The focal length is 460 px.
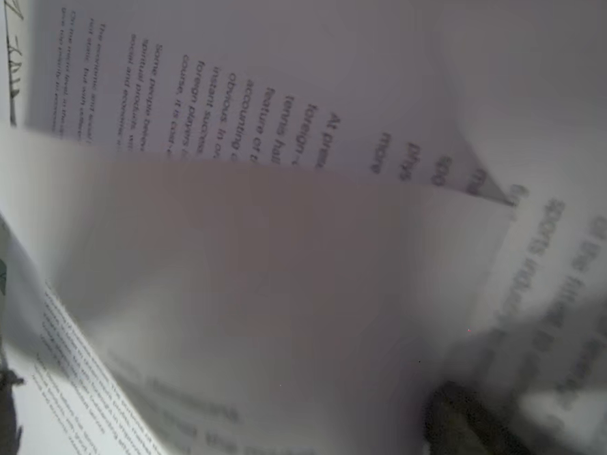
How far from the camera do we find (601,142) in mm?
83

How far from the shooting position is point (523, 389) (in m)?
0.099

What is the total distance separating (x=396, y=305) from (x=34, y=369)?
0.193 meters

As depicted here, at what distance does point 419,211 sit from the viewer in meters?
0.099

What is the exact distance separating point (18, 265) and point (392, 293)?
7.47 inches

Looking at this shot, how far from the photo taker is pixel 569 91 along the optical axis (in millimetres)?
83

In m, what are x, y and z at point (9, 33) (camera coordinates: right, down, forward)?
(-0.132, -0.081, 0.178)

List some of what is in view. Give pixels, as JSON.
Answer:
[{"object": "curled sheet", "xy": [231, 244]}]

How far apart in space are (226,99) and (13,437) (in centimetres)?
8.8

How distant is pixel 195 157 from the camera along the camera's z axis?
0.426ft

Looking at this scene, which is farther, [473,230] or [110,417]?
[110,417]

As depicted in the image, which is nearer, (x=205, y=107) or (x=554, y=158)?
(x=554, y=158)

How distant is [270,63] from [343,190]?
0.035m

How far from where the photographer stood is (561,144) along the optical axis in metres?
0.086

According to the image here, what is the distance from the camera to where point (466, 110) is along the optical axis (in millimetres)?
92

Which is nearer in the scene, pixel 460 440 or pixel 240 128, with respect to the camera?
pixel 460 440

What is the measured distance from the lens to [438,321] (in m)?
0.103

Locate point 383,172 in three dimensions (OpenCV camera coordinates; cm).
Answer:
(1.6, -1.2, 10.3)
